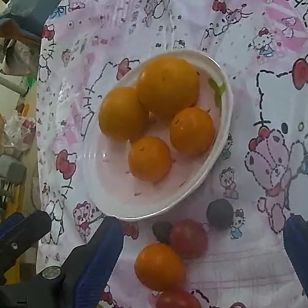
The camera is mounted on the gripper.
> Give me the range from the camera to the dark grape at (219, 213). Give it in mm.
I'd say 205 mm.
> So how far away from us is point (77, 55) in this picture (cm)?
I'd estimate 46.9 cm.
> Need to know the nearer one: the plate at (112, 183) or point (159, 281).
Point (159, 281) is in front.
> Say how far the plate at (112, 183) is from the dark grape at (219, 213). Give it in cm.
Best guess: 13.7 cm.
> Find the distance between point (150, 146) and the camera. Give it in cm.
About 25.0 cm from the camera.
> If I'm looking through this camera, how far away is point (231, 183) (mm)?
Approximately 206 mm.
